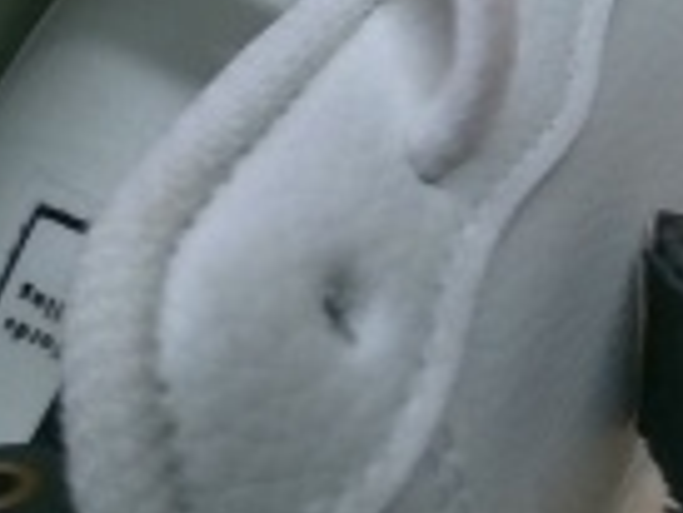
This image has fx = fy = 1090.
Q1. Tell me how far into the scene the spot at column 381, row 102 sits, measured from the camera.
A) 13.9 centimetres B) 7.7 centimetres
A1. B

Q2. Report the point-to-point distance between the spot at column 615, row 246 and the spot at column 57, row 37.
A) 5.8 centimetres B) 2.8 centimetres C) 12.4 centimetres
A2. A

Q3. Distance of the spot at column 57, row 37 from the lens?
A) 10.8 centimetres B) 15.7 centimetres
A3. A

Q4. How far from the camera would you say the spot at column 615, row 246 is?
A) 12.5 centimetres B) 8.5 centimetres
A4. B

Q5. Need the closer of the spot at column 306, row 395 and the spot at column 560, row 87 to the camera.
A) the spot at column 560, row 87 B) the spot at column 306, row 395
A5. B

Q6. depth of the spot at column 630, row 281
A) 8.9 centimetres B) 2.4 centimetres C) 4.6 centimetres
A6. A

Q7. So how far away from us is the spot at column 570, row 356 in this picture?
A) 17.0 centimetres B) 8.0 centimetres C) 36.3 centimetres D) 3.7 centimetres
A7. B

